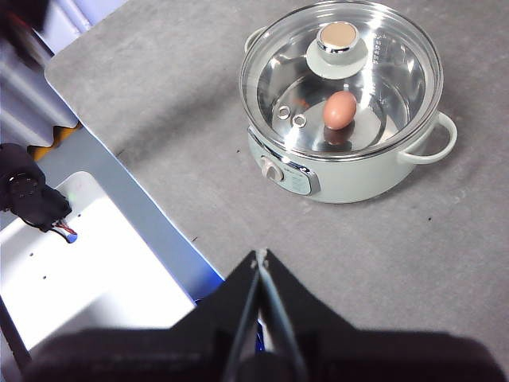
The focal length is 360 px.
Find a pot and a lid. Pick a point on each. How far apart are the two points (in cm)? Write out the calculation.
Pot: at (342, 170), depth ~ 40.9 cm
Lid: at (342, 76), depth ~ 40.5 cm
Offset in the image plane ~ 10.6 cm
Depth offset = 40.9 - 40.5 = 0.4 cm
Total distance = sqrt(offset in the image plane**2 + depth offset**2) = sqrt(10.6**2 + 0.4**2) = 10.6 cm
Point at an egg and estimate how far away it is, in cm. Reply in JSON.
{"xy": [341, 108], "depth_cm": 48.2}
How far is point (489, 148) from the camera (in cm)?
51.3
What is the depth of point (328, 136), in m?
0.53
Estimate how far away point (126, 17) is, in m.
0.78
